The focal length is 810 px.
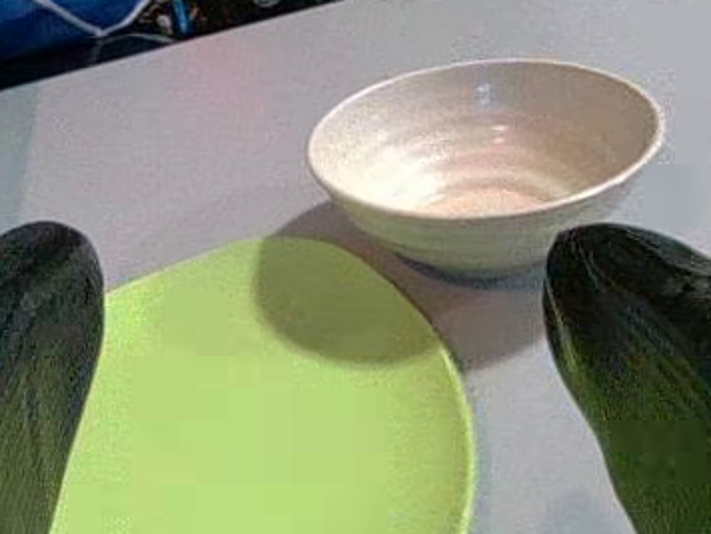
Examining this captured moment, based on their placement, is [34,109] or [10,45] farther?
[10,45]

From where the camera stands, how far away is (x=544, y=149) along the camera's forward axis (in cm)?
37.7

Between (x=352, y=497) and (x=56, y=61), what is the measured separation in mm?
695

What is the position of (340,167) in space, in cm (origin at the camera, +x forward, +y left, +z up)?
(37.3, 0.8, 4.6)

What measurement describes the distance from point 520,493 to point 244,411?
10.5cm

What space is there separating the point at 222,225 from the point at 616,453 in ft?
1.17

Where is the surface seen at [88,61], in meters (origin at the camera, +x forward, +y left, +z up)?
(0.826, 0.285, 0.219)

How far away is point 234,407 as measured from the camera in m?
0.32

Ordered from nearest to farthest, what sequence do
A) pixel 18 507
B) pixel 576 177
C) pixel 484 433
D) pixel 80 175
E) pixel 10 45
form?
pixel 18 507, pixel 484 433, pixel 576 177, pixel 80 175, pixel 10 45

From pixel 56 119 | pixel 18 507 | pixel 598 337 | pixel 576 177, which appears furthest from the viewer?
pixel 56 119

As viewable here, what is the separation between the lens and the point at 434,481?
0.873 ft

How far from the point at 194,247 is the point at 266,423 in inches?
5.57

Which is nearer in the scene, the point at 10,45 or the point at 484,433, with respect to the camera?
the point at 484,433

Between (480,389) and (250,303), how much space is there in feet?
0.36

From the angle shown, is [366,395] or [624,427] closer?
[624,427]

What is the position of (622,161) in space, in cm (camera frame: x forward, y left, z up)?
(33.7, -10.6, 4.3)

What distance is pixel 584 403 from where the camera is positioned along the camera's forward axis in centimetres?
10.2

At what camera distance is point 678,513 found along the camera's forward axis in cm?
8.3

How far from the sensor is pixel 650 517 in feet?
0.29

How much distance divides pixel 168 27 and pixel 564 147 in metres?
0.59

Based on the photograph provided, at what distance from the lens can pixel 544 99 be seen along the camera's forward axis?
384 millimetres

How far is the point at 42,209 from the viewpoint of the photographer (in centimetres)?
49.4

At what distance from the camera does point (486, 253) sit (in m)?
0.31
